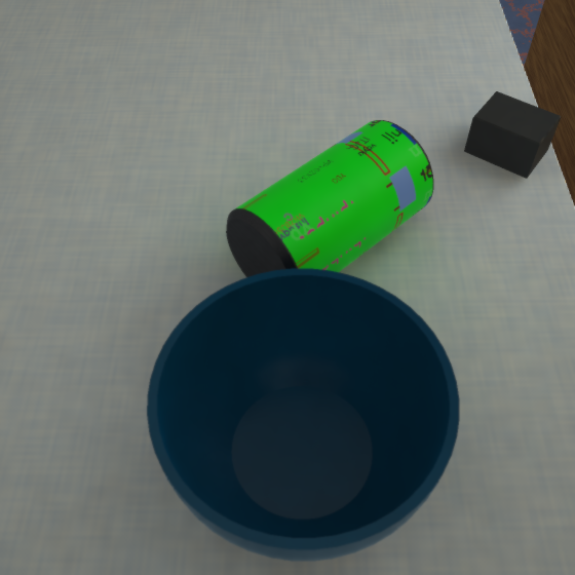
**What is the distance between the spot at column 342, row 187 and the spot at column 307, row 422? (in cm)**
roughly 13.3 cm

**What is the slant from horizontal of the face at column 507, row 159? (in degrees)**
roughly 90°

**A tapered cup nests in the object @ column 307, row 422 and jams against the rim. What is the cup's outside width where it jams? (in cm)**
roughly 12.8 cm

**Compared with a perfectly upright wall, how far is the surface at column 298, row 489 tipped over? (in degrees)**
roughly 90°

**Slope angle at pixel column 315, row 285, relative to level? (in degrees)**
roughly 88°

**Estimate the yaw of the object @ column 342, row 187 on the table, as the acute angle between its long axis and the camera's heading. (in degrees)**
roughly 48°

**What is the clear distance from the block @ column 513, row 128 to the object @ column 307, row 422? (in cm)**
roughly 19.6 cm

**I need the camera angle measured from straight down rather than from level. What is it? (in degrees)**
roughly 37°

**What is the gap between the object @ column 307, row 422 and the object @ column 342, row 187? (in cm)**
roughly 1.8 cm

